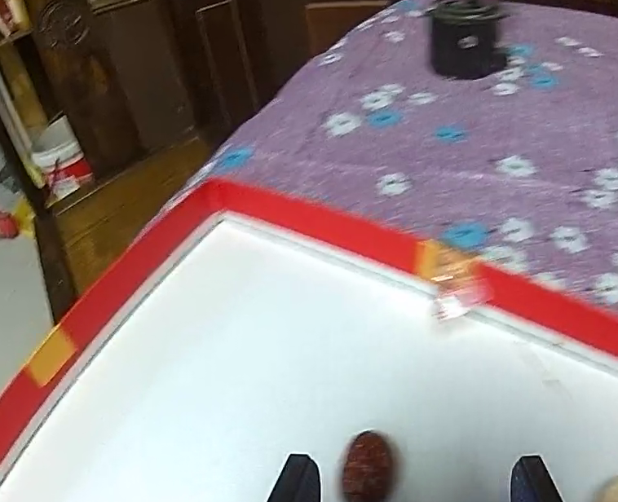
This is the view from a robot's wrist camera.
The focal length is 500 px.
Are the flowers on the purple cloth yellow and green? No, the flowers on the cloth are white and blue.
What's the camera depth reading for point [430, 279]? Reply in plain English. Along the camera's viewing axis, point [430, 279] is 21.6 cm out.
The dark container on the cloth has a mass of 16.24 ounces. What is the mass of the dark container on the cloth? The dark container has a mass of 16.24 ounces.
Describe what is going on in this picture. Two dark gripper tips reach in from the bottom edge, with a small wrinkled reddish-brown item between them on a white surface bordered in red. Behind it is a purple cloth with a floral pattern and a dark container standing on it. Dark wooden furniture and a white and red bucket are off to the left.
